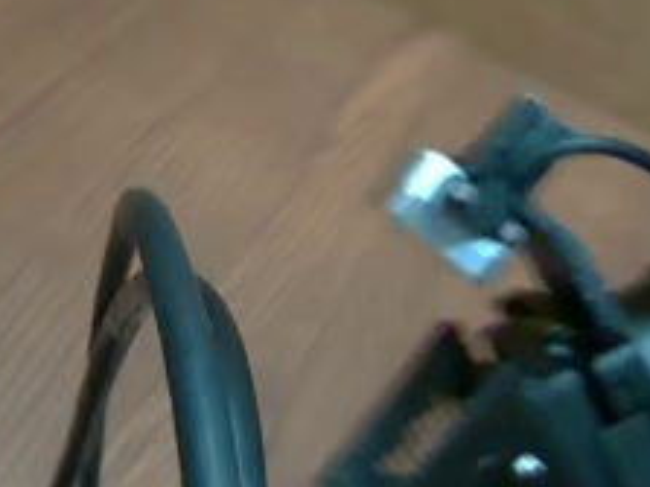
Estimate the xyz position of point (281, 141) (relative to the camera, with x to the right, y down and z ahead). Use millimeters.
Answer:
(-38, -84, 779)

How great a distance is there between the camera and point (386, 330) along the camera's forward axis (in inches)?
26.44

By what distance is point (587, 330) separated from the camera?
0.947 ft

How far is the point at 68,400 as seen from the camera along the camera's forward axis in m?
0.546

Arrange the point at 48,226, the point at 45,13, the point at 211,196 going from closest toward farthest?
the point at 48,226
the point at 211,196
the point at 45,13

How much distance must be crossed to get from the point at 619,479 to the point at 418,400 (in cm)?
8.7

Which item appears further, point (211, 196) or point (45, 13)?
point (45, 13)

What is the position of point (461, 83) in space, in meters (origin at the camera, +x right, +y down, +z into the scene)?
(0.131, -0.156, 0.932)

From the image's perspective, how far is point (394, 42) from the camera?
94.5 cm

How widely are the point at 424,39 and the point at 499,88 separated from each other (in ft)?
0.304

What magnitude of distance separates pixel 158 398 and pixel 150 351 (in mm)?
35

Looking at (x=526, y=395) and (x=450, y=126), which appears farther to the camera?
(x=450, y=126)

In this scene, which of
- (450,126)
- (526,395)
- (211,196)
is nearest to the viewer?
(526,395)

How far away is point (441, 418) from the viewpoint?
0.337 meters

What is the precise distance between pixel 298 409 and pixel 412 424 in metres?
0.267

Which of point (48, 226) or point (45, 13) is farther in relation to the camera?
point (45, 13)

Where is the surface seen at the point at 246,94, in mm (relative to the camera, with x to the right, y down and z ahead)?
(-69, -127, 804)

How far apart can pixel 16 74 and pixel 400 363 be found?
37.2 cm

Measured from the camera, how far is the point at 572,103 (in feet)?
3.201

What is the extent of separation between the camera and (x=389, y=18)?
0.973 metres

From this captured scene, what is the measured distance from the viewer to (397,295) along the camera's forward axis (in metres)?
0.699

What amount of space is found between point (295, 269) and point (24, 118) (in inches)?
9.21

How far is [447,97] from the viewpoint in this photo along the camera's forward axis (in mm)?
906
